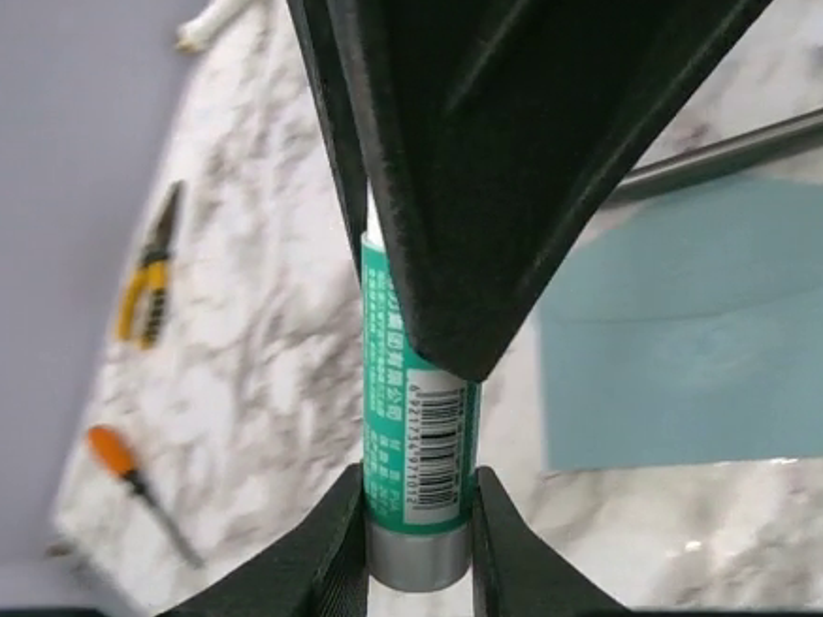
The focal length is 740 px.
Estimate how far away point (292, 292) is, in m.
0.608
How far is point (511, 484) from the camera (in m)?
0.486
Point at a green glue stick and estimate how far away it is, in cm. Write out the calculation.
Position in the image: (419, 409)
Edges: (365, 393), (480, 392)
Span in the image = √((480 − 365)² + (393 − 392)²) = 115 px
True span ≈ 1.8 cm
Distance from the camera = focal length × true span ÷ span in the image = 740 × 1.8 ÷ 115 = 11.6 cm
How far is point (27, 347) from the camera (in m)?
0.698
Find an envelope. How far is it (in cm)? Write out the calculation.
Position in the image: (758, 318)
Edges: (736, 179), (751, 457)
Span in the image = √((751 − 736)² + (457 − 179)²) = 278 px
True span ≈ 15.9 cm
Distance from the camera = focal length × true span ÷ span in the image = 740 × 15.9 ÷ 278 = 42.3 cm
